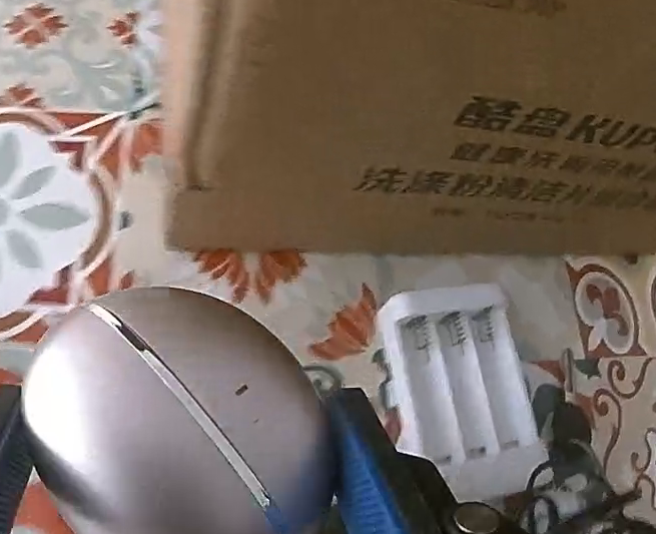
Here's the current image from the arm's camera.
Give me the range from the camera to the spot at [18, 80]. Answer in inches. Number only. 8.6
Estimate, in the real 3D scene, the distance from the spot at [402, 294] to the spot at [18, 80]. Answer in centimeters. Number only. 17.1
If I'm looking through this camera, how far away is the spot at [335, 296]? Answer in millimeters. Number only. 215
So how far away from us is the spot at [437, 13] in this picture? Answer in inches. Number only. 4.5
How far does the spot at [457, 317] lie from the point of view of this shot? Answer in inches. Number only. 8.5
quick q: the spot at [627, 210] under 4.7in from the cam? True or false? false
